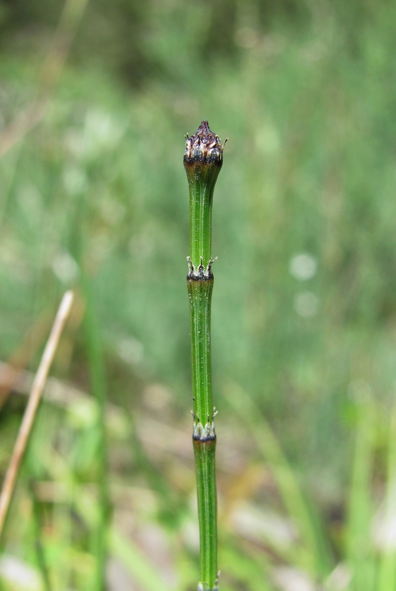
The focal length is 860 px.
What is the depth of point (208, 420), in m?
0.124
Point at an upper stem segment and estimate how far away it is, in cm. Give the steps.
Pixel: (202, 187)
Endpoints: (197, 266), (204, 121)
Size in the image = √((204 − 197)² + (266 − 121)²) = 145 px
Actual size ≈ 2.0 cm
Distance = focal length × actual size / size in the image = 860 × 2.0 / 145 = 11.9 cm
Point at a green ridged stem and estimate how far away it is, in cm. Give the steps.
Pixel: (201, 347)
Endpoints: (198, 279), (203, 424)
Size in the image = √((203 − 198)² + (424 − 279)²) = 145 px
Actual size ≈ 2.0 cm
Distance = focal length × actual size / size in the image = 860 × 2.0 / 145 = 11.9 cm
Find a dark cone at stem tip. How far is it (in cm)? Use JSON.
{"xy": [203, 147], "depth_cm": 11.6}
